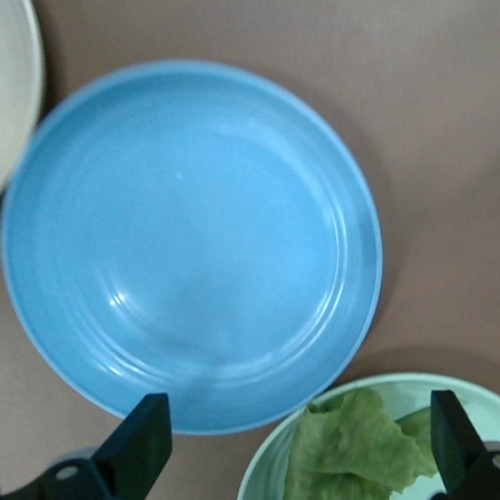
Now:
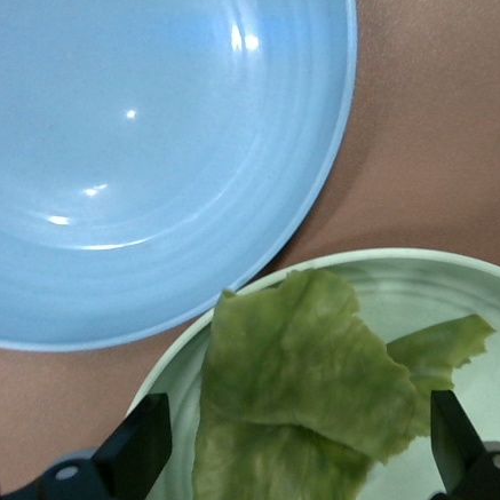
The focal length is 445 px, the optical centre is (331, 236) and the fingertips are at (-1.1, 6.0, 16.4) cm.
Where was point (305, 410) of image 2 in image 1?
[353, 465]
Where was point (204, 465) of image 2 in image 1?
[292, 496]
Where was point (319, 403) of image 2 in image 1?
[361, 460]
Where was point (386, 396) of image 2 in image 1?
[401, 454]
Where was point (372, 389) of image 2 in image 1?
[393, 451]
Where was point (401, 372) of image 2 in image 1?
[410, 440]
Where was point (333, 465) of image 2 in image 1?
[369, 493]
